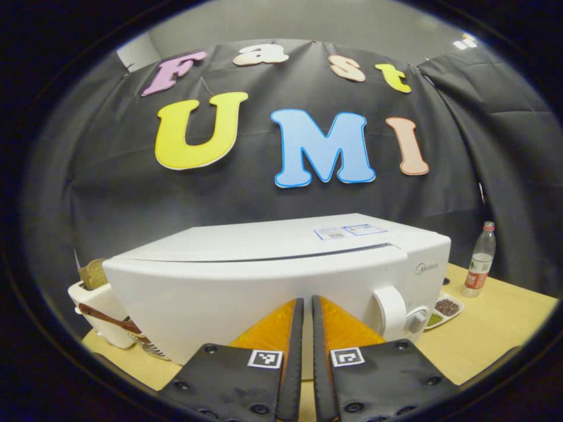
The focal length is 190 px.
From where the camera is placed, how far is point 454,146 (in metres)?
0.659

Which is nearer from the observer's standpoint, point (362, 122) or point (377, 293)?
point (377, 293)

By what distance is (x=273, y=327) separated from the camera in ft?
0.330

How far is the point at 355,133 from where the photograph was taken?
0.634m

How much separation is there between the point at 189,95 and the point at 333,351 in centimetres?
90.8

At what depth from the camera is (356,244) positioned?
0.194 meters

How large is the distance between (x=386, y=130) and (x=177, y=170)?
842mm

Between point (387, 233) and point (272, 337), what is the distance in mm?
201

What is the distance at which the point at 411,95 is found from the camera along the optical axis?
68.0 cm

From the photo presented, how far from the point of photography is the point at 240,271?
15.5 centimetres

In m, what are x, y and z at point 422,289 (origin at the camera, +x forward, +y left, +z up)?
(0.157, -0.164, -0.107)

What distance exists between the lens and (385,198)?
64.7 centimetres

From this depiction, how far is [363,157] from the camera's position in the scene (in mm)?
641

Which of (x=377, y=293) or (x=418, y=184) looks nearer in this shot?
(x=377, y=293)

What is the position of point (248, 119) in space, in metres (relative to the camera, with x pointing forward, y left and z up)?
(0.593, 0.127, 0.372)

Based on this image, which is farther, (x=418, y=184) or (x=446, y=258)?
(x=418, y=184)

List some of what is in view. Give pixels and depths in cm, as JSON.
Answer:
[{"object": "handle", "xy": [391, 310], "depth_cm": 12.5}]

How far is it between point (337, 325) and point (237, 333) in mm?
116
